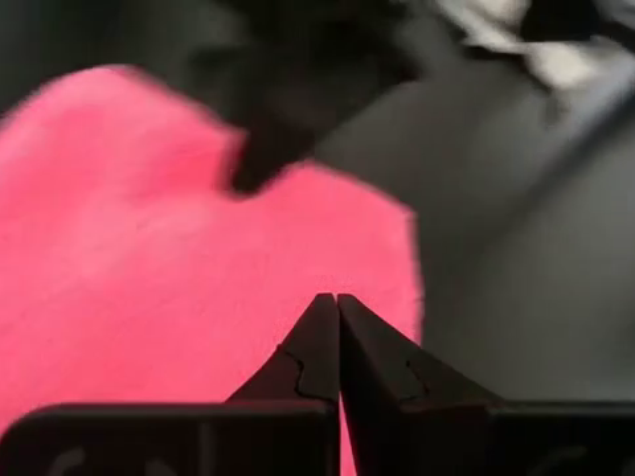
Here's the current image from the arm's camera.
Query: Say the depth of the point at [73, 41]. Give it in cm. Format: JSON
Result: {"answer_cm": 19.2}
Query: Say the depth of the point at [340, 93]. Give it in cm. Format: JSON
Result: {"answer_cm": 16.0}
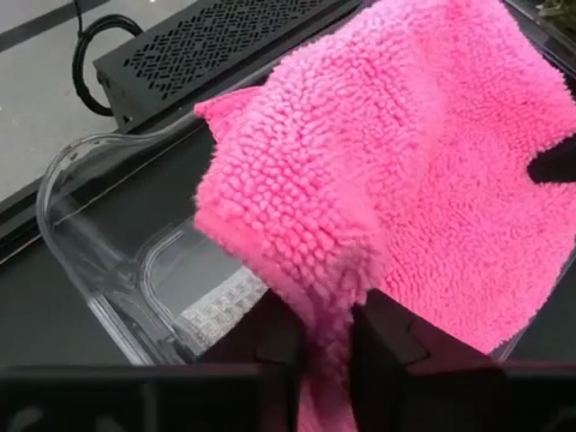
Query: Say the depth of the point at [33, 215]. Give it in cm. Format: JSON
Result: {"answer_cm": 21.7}
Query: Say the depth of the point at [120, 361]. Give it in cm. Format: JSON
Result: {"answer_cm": 20.7}
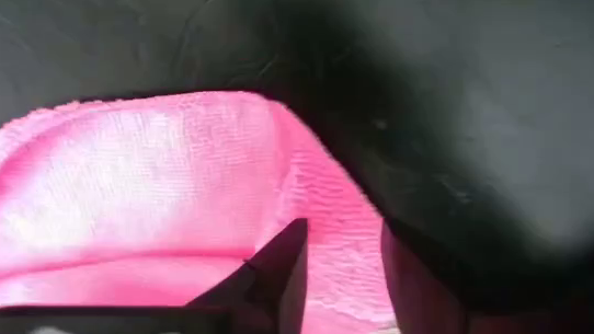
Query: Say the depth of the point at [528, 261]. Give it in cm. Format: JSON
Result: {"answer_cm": 14.6}
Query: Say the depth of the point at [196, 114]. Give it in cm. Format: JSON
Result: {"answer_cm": 12.7}
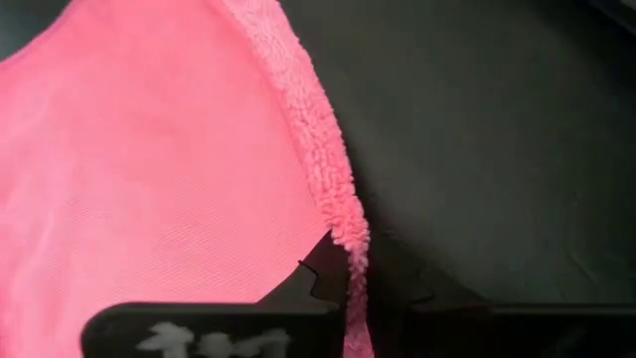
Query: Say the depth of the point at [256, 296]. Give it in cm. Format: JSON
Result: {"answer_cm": 14.9}
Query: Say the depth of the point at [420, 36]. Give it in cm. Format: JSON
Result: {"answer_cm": 18.8}
